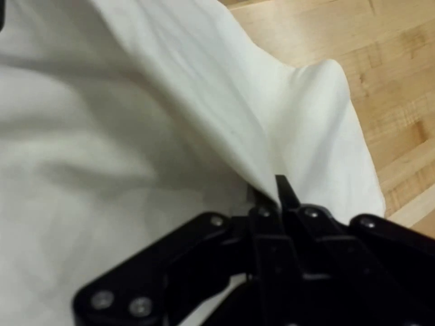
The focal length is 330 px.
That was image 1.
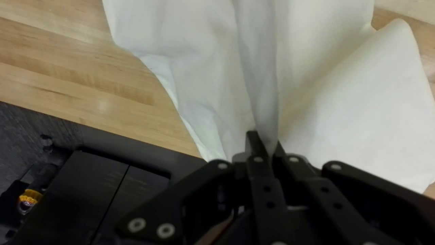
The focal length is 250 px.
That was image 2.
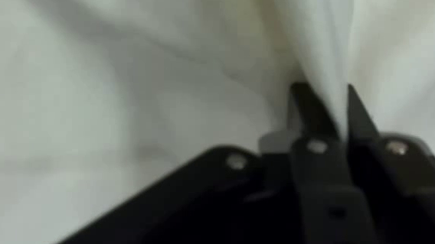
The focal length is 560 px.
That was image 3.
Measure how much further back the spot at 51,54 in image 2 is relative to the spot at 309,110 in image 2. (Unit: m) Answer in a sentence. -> That's about 0.153m.
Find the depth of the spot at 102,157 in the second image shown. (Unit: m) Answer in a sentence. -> Its depth is about 2.185m.
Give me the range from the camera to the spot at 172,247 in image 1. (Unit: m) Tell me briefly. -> Somewhere near 0.103m.
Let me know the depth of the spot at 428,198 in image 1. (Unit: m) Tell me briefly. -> Estimated at 0.404m.
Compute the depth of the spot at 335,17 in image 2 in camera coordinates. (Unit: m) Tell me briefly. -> 0.212m.
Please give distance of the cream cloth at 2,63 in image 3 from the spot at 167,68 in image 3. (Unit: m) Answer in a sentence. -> It's about 0.071m.
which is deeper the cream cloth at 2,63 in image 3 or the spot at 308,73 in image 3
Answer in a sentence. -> The cream cloth at 2,63 in image 3 lies farther out.
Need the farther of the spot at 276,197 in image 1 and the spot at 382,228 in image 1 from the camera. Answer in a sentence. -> The spot at 276,197 in image 1 is deeper.
